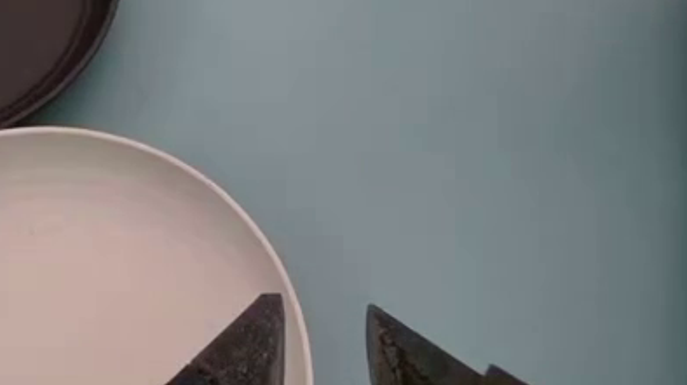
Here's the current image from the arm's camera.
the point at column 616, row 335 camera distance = 11.3 in
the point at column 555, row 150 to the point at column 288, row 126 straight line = 5.5 in
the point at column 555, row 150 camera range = 12.2 in
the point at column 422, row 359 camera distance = 3.1 in
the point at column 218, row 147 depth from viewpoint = 10.2 in
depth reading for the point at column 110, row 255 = 8.8 in
